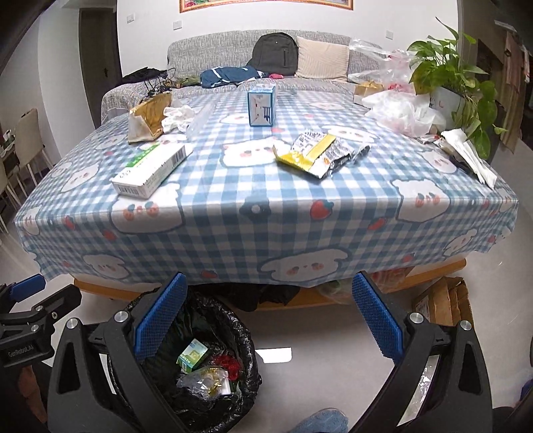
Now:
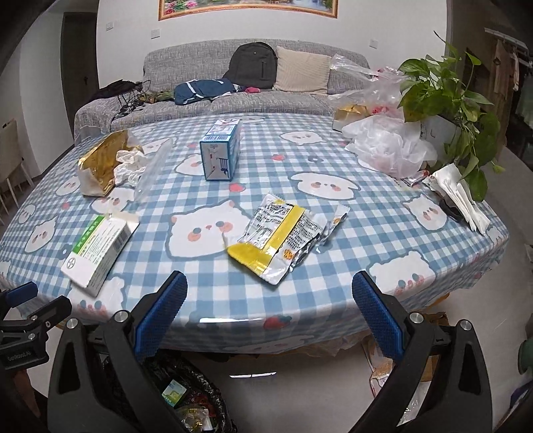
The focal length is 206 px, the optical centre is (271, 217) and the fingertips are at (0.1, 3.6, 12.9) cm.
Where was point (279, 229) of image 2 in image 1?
[318, 145]
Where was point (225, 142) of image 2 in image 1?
[269, 93]
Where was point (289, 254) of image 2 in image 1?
[327, 161]
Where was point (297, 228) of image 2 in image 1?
[332, 147]
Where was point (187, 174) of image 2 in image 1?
[232, 123]
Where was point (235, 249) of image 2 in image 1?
[284, 156]
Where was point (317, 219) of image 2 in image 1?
[346, 145]
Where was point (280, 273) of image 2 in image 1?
[322, 171]
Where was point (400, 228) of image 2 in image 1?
[415, 165]
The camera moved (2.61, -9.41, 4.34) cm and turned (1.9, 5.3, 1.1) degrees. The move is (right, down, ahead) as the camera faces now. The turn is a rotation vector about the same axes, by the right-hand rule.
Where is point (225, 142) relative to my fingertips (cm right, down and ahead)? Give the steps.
In image 1: (269, 93)
Lens distortion: too large to triangulate
Depth ≈ 25.6 cm
Right of the camera ≈ -6.2 cm
Down from the camera ≈ -10.0 cm
From the fingertips = (right, down, depth) − fingertips = (-6.2, -10.0, 25.6) − (0.1, 3.6, 12.9) = (-6.3, -13.6, 12.7) cm
Between the fingers? no
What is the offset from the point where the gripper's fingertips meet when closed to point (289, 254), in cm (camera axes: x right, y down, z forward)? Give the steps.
In image 1: (327, 161)
Lens distortion: small
Corrected for the turn = (327, 161) rotated by (-1.9, -5.3, -1.1) degrees = (306, 168)
Parallax in y = 168 − 254 = -86 px
Pixels from centre = 168 − 217 = -49 px
Depth = (focal length × move down − pixels from centre × move ahead) / parallax = (206 × (-9.41) − (-49) × 4.34) / (-86) = (-1938.46 − (-212.66)) / (-86) = -1725.8 / (-86) = 20.1 cm
Right of the camera ≈ 1.8 cm
Down from the camera ≈ 3.8 cm
From the fingertips = (right, down, depth) − fingertips = (1.8, 3.8, 20.1) − (0.1, 3.6, 12.9) = (1.7, 0.2, 7.2) cm
Between the fingers? no
